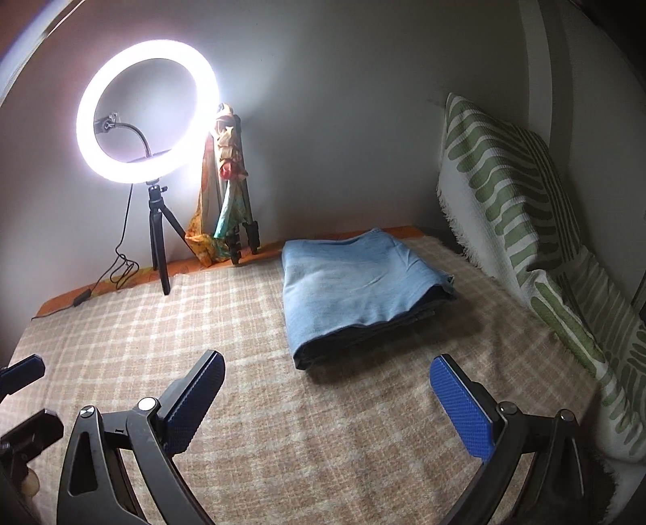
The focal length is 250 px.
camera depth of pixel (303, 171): 21in.
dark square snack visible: No.
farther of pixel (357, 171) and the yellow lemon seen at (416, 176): Not in frame.
